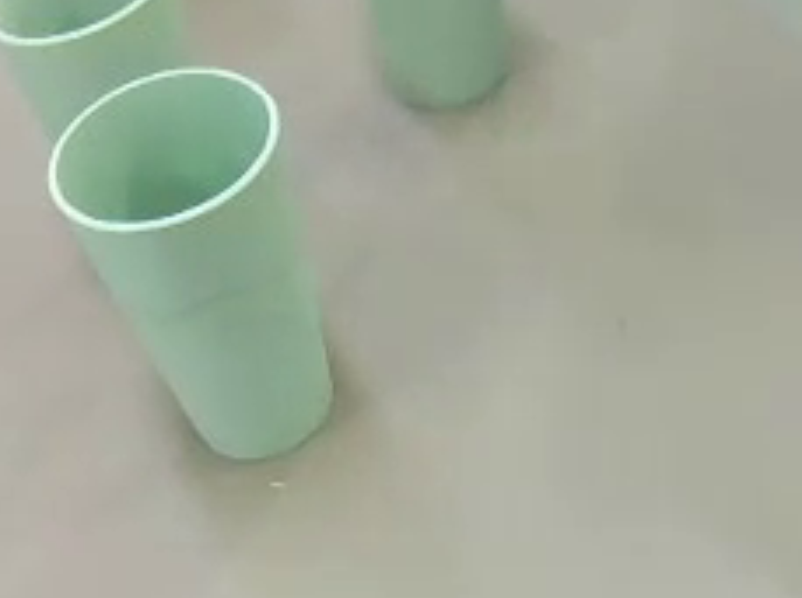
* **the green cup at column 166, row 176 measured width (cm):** 7.4
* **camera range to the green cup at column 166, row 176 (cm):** 48.9
